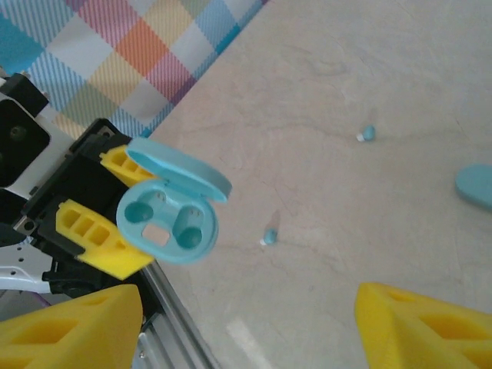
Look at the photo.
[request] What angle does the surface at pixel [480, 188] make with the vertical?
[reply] 88 degrees
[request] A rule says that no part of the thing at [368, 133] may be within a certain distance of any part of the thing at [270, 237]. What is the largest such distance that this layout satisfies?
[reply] 7.1 inches
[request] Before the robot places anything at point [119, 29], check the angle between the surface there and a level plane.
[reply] 90 degrees
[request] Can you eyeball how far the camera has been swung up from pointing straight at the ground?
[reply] 39 degrees
